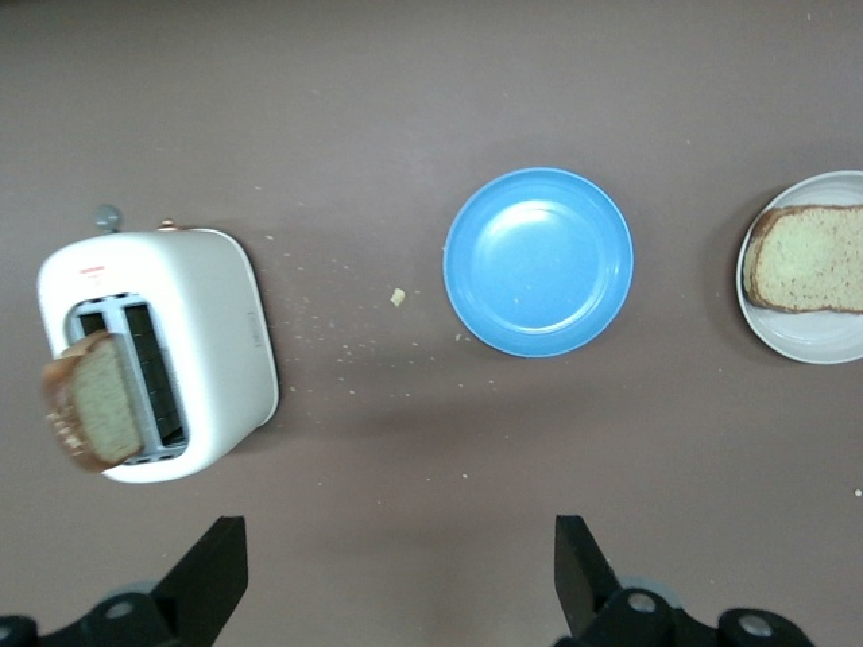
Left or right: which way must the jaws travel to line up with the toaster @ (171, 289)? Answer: Left
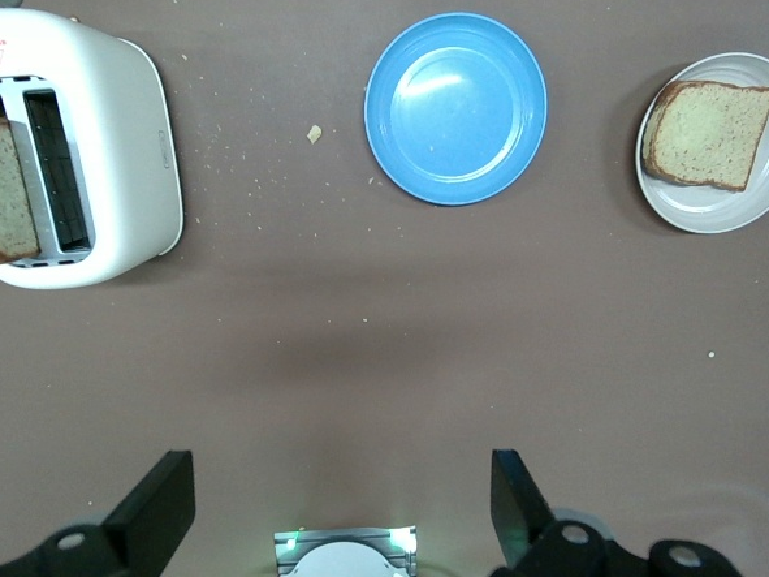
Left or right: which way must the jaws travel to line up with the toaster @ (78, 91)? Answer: Left
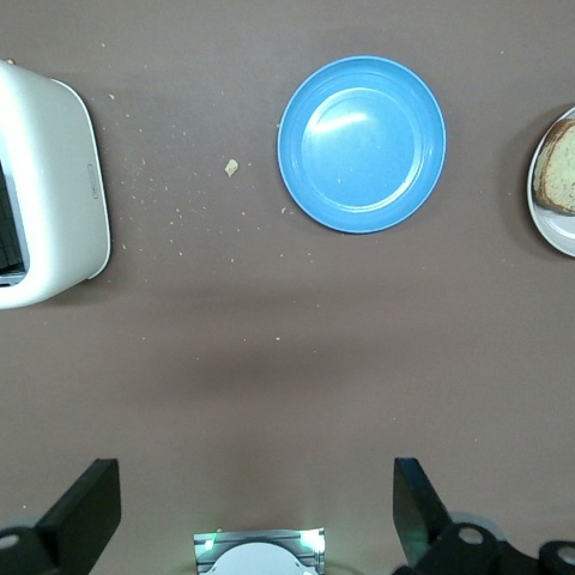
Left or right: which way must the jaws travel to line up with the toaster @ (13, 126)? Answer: Left
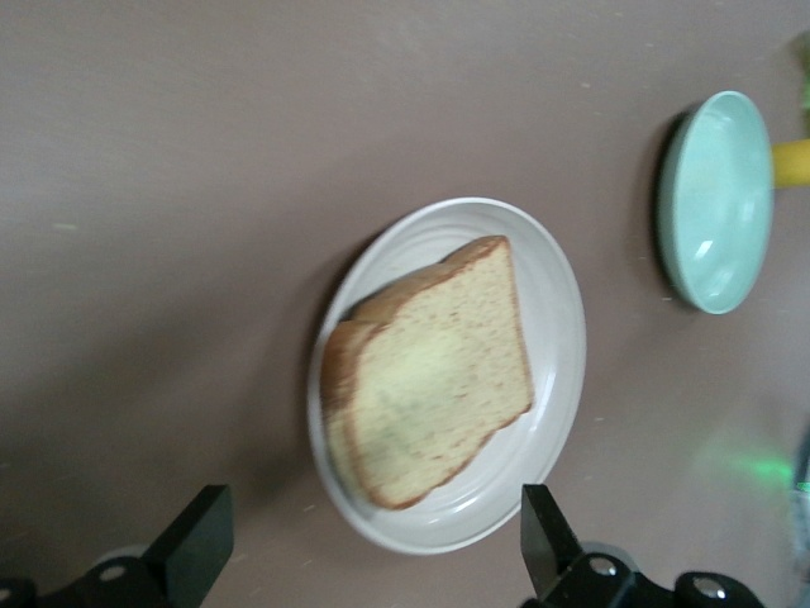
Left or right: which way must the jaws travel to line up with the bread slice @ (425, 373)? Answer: Right
